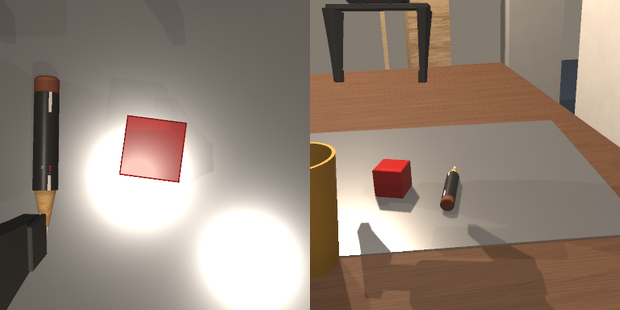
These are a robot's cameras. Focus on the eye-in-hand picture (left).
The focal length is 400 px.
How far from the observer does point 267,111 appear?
26.9 centimetres

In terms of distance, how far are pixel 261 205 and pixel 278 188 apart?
16 mm

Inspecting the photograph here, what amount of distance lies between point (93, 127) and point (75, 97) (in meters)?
0.024

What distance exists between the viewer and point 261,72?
271 mm

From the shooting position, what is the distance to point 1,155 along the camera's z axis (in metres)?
0.273

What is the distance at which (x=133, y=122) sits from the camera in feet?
0.773

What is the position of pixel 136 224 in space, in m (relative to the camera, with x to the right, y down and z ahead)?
(-0.012, 0.046, 0.267)

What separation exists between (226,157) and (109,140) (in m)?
0.079

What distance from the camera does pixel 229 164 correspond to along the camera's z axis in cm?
26.8

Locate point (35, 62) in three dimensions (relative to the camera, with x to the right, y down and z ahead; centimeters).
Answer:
(-8.2, -6.3, 27.6)

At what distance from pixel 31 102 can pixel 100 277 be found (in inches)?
4.98

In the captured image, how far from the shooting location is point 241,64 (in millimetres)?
272

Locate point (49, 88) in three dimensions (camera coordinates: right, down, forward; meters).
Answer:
(-0.068, -0.043, 0.259)

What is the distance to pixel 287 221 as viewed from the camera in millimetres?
264

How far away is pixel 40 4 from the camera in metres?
0.279

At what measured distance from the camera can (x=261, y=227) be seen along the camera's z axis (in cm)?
26.4
